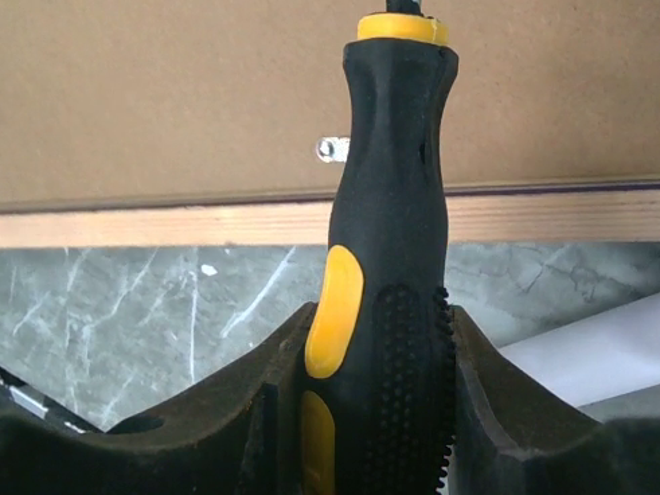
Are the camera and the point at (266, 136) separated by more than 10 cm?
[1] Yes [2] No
[1] Yes
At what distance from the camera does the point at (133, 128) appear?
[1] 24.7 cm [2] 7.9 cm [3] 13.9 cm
[1] 24.7 cm
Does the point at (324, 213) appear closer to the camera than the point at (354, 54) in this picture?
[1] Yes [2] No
[2] No
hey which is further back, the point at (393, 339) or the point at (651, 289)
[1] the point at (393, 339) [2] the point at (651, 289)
[2] the point at (651, 289)
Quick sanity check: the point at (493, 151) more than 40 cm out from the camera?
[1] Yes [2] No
[2] No
